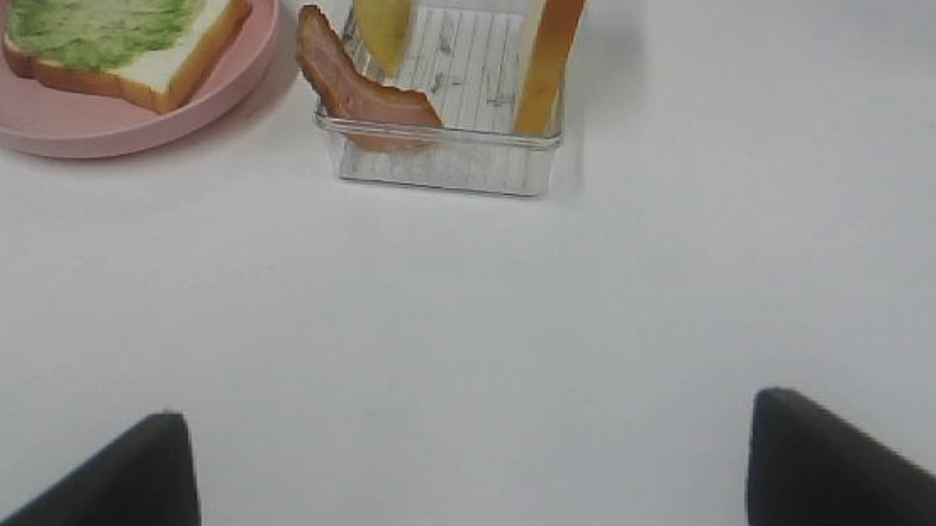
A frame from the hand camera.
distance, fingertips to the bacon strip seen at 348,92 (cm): 37.1
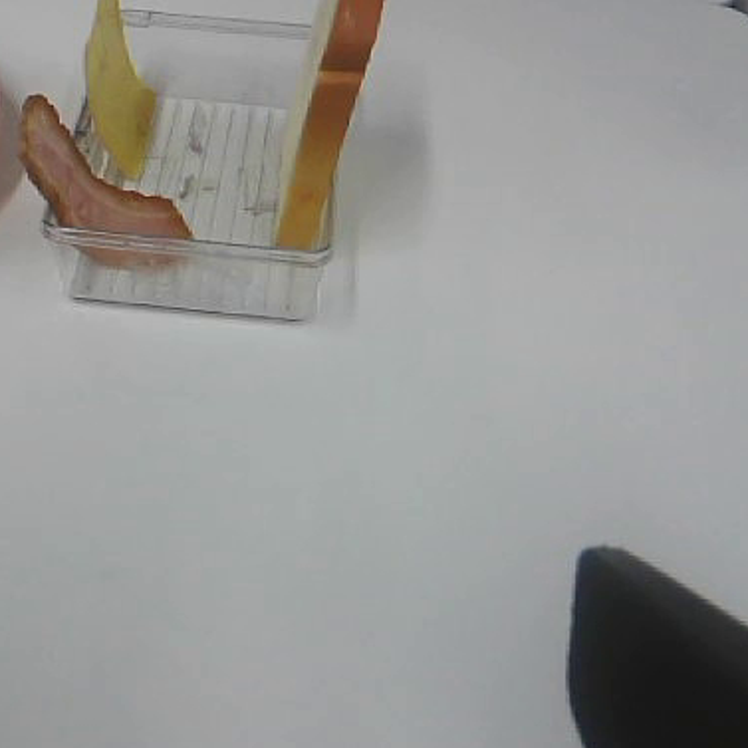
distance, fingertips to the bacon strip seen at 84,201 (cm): 37.2
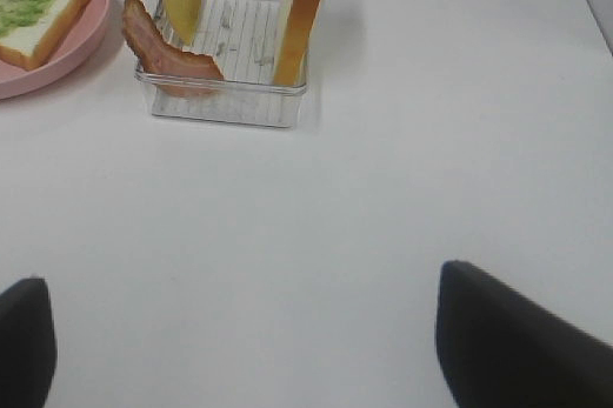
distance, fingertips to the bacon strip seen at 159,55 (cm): 37.2
